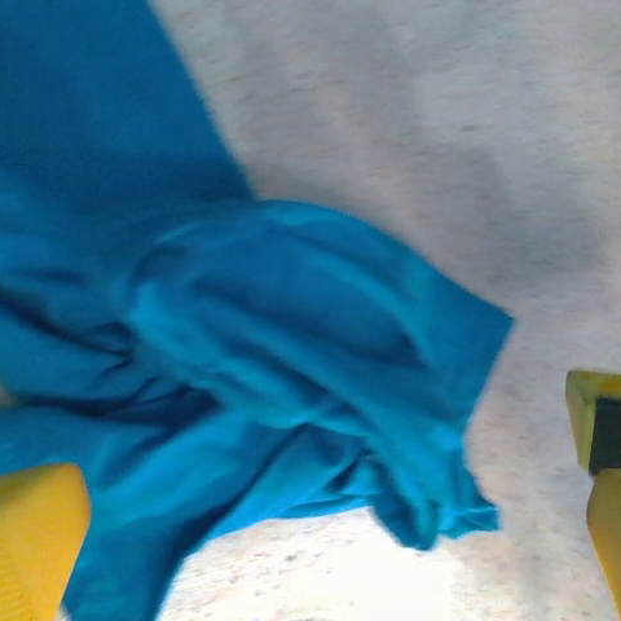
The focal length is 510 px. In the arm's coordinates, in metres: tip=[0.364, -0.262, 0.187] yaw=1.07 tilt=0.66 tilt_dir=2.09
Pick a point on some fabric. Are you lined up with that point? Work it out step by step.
Fabric: pixel (241, 361)
Spot straight below the gripper: (222, 413)
Error right in the image ≈ 0.003 m
Error up in the image ≈ 0.022 m
Image right, in the arm's axes = (cos(yaw), sin(yaw)) = (cos(1.07), sin(1.07)) = (0.480, 0.877)
Image up, in the arm's axes = (-sin(yaw), cos(yaw)) = (-0.877, 0.480)
Move = error right · image right + error up · image up = 0.003 · (0.480, 0.877) + 0.022 · (-0.877, 0.480) = (-0.018, 0.013) m
Target = tip + move = (0.364, -0.262) + (-0.018, 0.013) = (0.346, -0.249) m
Length of the move = √((-0.018)² + 0.013²) = 0.022 m
Lined up (within 0.02 m)? 0.022 ≥ 0.02, so no
